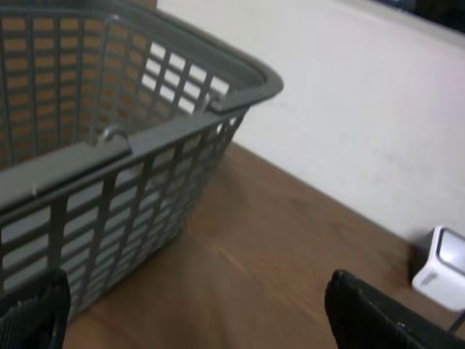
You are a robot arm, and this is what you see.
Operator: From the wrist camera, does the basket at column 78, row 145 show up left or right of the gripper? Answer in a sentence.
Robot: In this image, the basket at column 78, row 145 sits on the gripper's left.
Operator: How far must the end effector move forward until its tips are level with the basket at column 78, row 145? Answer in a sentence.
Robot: The forward offset of the basket at column 78, row 145 from the gripper's fingertips along the approach axis is 6.4 centimetres.
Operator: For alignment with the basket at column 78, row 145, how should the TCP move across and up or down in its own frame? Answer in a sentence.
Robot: In the tool frame, pointing the fingers straight at the basket at column 78, row 145 calls for a shift of 5.3 centimetres left and 2.1 centimetres up.
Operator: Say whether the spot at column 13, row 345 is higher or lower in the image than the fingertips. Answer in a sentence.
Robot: In the image, the spot at column 13, row 345 appears lower than the fingertips.
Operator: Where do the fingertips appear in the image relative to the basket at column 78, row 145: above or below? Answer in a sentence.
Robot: The fingertips appear below the basket at column 78, row 145 in the image.
